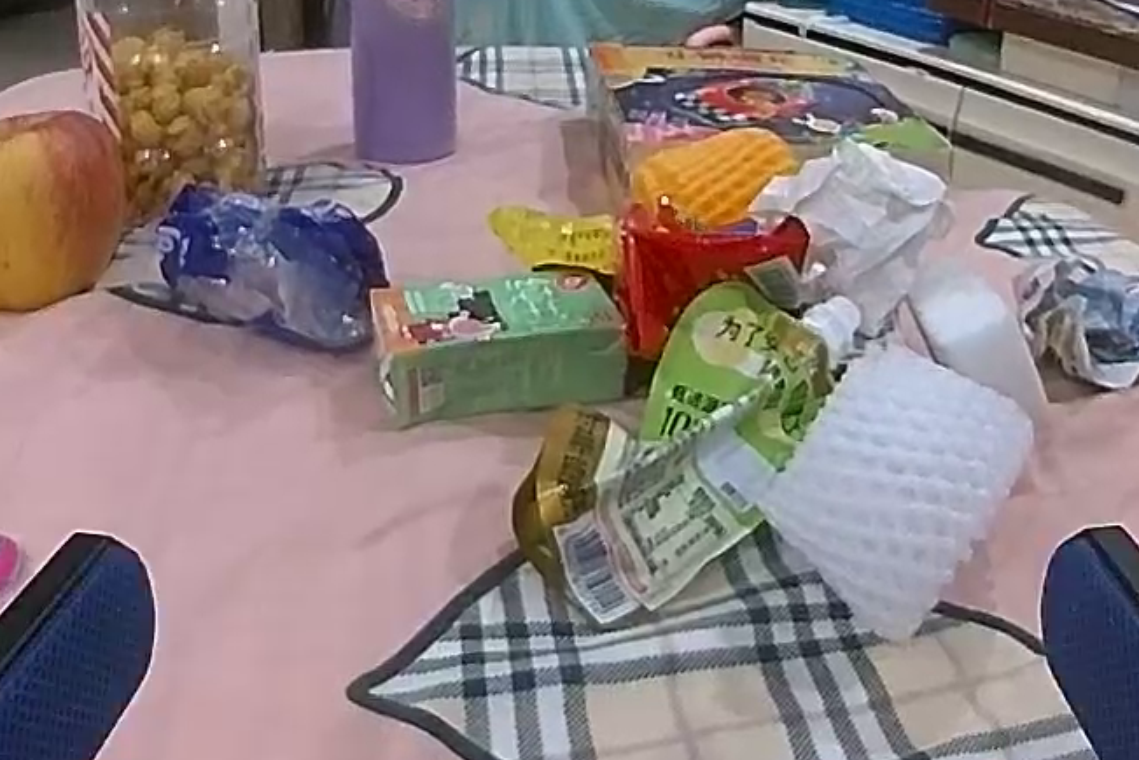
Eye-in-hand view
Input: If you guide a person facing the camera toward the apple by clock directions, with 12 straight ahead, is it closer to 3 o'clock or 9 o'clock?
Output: 3 o'clock
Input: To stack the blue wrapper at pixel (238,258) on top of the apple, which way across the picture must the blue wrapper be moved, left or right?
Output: left
